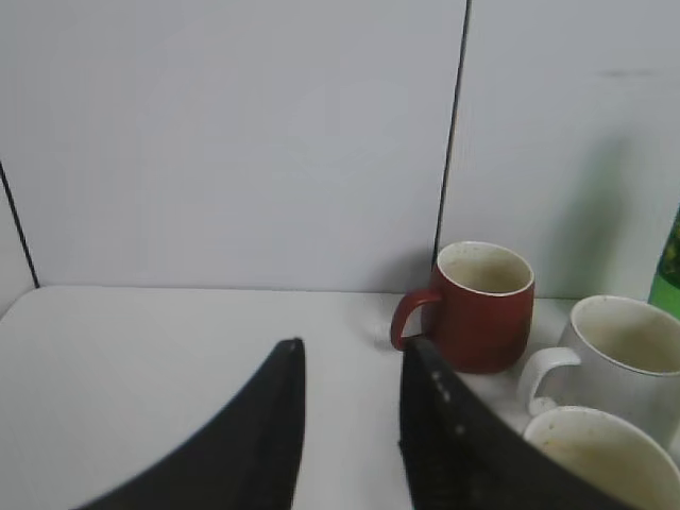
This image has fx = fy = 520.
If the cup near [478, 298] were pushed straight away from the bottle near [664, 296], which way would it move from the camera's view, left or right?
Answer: left
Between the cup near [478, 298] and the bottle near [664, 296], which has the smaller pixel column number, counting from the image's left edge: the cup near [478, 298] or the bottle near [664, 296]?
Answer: the cup
